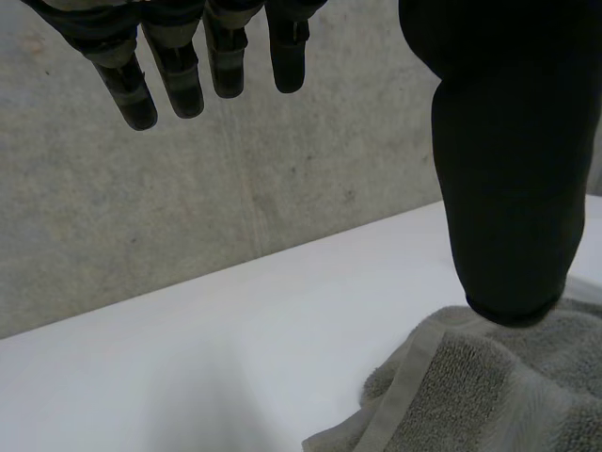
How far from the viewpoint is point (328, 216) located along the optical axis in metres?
0.762

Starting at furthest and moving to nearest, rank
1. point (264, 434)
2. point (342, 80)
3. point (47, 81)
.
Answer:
point (342, 80) > point (47, 81) > point (264, 434)

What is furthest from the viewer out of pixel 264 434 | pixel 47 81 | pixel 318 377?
pixel 47 81

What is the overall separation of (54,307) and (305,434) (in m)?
0.489

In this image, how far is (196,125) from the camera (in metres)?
0.618

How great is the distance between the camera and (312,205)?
74.1 centimetres

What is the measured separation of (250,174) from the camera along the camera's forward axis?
675 mm

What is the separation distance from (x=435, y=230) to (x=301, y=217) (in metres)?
0.261

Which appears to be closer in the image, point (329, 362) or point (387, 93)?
point (329, 362)

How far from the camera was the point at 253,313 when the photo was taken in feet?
1.835

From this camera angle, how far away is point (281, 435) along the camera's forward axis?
1.178 feet

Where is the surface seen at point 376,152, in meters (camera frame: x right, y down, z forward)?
(0.155, -0.160, 0.766)

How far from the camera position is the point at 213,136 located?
2.079ft

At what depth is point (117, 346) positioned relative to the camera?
0.533 meters

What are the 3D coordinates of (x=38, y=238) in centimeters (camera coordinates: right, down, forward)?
(-41.3, 1.5, 57.3)

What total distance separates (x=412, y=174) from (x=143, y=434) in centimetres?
68.3

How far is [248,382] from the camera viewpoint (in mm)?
434

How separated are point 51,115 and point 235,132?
0.274m

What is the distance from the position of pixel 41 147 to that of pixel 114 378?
13.86 inches

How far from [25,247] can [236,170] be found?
0.352m

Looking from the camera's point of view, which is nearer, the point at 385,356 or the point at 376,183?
the point at 385,356

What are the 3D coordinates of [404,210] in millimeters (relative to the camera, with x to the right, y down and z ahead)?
(232, -42, 831)

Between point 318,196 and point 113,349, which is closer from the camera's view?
point 113,349
